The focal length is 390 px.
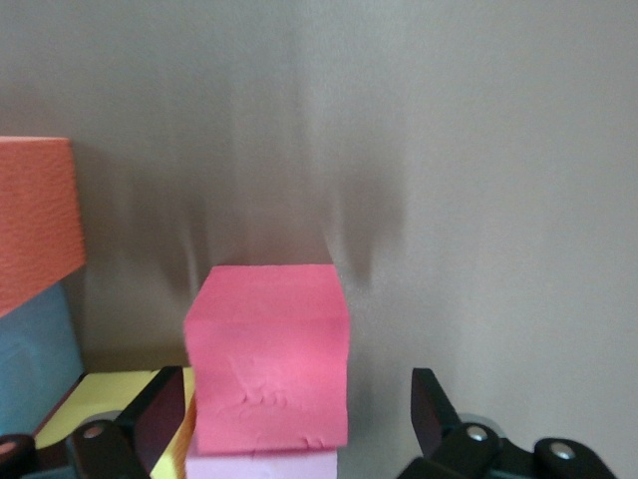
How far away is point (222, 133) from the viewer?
174 millimetres

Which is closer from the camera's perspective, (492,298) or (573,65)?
(573,65)

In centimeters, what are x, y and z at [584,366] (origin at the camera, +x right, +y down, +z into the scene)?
(15.5, 7.3, 22.6)

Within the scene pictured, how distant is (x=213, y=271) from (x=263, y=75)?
0.092m

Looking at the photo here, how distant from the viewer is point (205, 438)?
149 mm

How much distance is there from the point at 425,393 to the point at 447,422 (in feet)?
0.052

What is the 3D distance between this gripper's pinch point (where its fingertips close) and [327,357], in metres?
0.031

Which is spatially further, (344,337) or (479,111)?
(479,111)

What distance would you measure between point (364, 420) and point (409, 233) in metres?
0.115

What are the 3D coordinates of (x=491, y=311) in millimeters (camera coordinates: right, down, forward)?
(93, 37, 211)

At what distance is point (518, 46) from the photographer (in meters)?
0.173

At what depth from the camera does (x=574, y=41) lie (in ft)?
0.573

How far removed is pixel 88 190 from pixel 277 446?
141mm

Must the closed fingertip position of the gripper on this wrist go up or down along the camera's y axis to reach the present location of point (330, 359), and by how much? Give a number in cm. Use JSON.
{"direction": "up", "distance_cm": 1.9}

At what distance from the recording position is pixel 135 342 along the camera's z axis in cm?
19.9

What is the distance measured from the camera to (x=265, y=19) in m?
0.163

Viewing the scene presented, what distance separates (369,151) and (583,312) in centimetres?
15.4

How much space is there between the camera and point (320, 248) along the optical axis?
0.192 meters

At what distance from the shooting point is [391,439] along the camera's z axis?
0.231 metres

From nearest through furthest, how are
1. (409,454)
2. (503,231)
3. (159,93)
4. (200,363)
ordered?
(200,363) < (159,93) < (503,231) < (409,454)

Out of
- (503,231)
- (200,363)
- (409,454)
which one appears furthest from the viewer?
(409,454)

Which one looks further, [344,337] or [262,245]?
[262,245]

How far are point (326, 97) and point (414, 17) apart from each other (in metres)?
0.051

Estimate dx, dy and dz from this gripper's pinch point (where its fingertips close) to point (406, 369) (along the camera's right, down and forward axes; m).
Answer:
(0.058, 0.009, 0.053)

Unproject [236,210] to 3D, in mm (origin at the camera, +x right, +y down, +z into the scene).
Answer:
(-40, -16, 183)

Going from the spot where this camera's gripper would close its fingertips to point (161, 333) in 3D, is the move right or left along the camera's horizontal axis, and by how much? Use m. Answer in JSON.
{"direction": "left", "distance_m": 0.073}

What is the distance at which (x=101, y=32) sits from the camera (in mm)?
160
